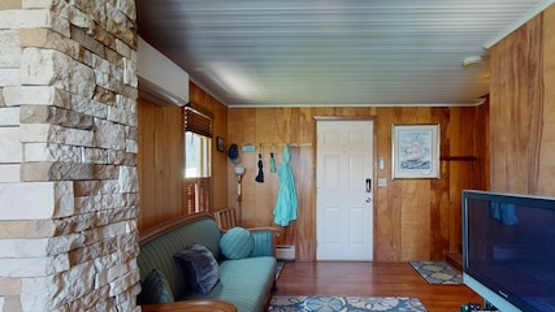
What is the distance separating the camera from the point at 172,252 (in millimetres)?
2223

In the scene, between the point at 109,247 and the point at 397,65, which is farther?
the point at 397,65

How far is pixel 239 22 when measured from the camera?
197 cm

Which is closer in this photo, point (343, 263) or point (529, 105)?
point (529, 105)

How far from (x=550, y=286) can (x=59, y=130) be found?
5.70 feet

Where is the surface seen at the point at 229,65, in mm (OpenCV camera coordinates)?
(-389, -767, 2807)

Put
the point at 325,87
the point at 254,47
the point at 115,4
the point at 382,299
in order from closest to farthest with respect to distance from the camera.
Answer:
the point at 115,4 < the point at 254,47 < the point at 382,299 < the point at 325,87

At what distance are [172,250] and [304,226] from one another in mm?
2460

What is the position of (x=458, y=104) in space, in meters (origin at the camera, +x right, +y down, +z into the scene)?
(2.52, -0.71, 4.16)

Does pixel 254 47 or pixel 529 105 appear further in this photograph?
pixel 254 47

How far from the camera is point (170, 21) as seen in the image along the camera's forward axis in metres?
2.00

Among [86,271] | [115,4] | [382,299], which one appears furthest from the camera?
[382,299]

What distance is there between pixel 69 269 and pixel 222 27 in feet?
5.22

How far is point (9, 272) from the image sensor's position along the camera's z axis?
0.93 meters

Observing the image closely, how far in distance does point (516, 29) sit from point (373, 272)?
2.92 m

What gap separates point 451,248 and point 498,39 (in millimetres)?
3074

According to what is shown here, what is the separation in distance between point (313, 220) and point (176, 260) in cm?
250

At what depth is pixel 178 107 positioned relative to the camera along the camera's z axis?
9.56ft

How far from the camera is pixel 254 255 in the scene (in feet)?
10.7

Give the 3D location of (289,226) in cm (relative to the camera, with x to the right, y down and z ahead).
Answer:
(19, 101, 440)

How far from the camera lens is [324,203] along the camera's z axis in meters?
4.39

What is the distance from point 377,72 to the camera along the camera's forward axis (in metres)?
2.88

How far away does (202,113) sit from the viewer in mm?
3476
